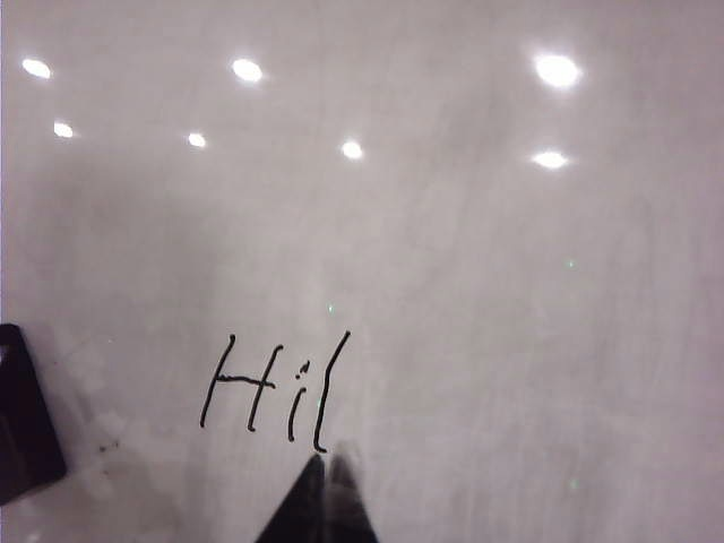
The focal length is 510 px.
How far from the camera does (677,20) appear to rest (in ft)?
0.856

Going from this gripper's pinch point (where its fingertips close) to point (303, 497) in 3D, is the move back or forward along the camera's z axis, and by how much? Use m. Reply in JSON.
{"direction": "back", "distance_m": 0.023}

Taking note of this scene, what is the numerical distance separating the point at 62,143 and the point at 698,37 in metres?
0.422

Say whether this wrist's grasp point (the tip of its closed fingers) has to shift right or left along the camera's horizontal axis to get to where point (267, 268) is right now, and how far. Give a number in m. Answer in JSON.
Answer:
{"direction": "left", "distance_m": 0.056}

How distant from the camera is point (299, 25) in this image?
33.5cm

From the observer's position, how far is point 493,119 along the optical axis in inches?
11.39

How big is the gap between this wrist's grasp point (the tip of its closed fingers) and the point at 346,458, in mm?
205

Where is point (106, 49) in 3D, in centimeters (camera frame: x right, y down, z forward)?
(-19.6, -16.5, 38.5)

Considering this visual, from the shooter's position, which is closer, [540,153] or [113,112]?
[540,153]

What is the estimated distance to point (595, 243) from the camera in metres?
0.264

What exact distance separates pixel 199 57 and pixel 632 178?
11.29 inches

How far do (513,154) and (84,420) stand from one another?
1.142ft

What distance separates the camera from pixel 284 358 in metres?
0.322

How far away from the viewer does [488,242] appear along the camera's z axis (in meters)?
0.283

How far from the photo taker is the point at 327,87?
325 millimetres

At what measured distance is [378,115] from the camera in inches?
12.31

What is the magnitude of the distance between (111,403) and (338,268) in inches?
7.87

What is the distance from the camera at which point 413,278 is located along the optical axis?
0.973ft

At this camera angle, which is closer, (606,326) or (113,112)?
(606,326)

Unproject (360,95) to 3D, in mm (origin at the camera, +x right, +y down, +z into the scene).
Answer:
(-6, -108, 318)

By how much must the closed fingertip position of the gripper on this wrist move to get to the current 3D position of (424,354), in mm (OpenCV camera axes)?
(41, 3, 180)

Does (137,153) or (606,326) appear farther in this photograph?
(137,153)

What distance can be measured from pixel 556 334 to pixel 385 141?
0.482 ft

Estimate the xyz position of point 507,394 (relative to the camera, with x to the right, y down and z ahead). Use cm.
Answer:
(7.3, 6.6, 27.5)

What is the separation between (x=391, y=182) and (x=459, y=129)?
49 millimetres
